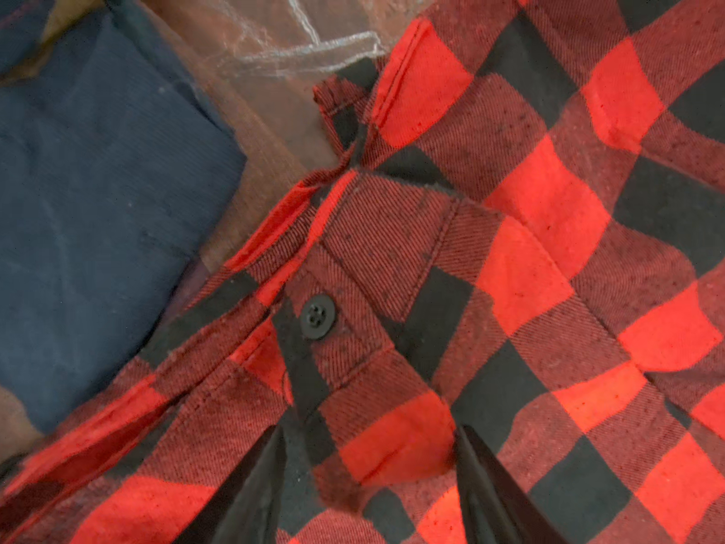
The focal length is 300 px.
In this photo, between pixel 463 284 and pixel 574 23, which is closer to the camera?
pixel 463 284

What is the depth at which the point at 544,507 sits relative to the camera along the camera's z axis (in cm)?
13.0

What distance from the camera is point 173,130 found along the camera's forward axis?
0.282ft

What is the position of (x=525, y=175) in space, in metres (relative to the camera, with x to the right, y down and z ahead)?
(0.057, -0.032, 0.105)

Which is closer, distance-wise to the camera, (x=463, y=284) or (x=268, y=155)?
(x=463, y=284)

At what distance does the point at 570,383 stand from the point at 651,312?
39 millimetres

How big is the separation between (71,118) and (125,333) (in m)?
0.06

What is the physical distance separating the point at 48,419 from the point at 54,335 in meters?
0.03

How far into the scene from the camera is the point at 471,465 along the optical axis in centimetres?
7.7

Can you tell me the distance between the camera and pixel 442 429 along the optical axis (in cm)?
7.8

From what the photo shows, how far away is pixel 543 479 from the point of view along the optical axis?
0.13m

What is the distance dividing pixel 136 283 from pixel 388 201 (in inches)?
3.04

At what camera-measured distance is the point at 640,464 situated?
0.441 ft

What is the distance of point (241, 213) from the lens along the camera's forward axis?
0.11 m

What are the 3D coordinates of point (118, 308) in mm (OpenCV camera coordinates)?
(-71, 10, 91)

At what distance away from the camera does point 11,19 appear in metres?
0.09
